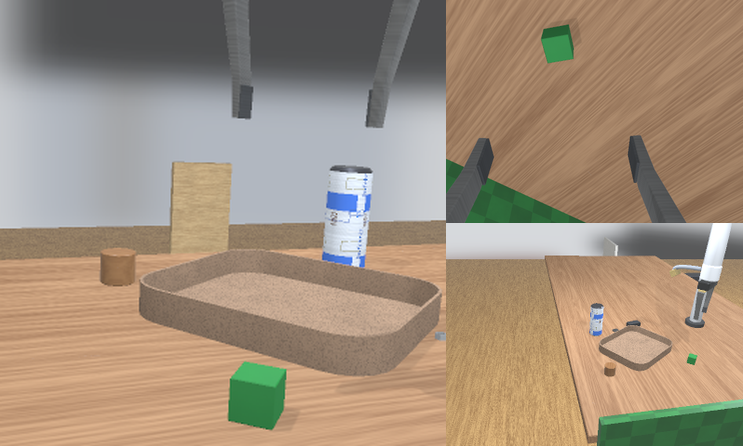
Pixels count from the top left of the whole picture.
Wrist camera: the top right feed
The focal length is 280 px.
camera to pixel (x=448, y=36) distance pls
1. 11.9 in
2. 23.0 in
1.

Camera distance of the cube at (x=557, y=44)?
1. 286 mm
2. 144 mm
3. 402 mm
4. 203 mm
1.

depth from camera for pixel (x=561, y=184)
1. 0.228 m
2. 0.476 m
2.

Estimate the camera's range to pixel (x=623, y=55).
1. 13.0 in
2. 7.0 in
1.

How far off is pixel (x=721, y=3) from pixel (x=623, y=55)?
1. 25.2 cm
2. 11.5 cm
2.

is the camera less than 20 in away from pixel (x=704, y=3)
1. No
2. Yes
2.

